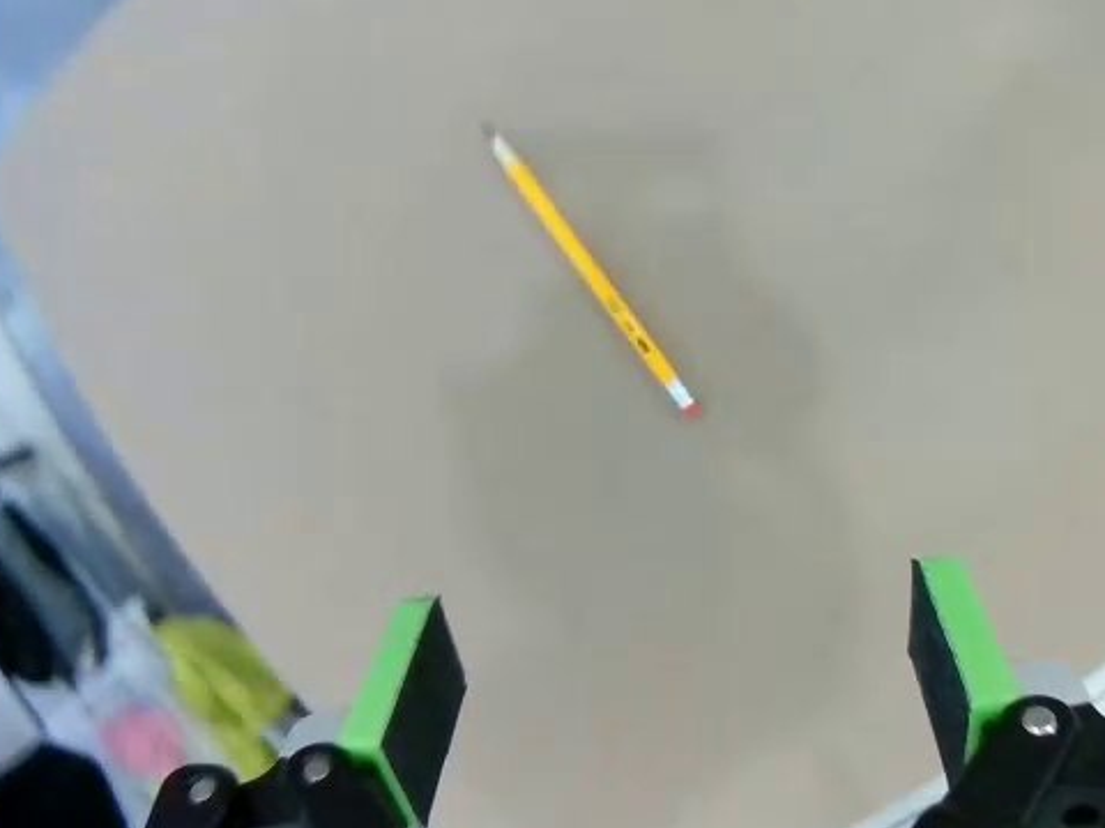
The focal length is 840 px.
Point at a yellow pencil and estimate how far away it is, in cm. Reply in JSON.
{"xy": [592, 277], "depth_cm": 36.5}
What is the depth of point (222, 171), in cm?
36.5
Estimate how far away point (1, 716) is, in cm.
151.5
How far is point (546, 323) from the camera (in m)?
0.374
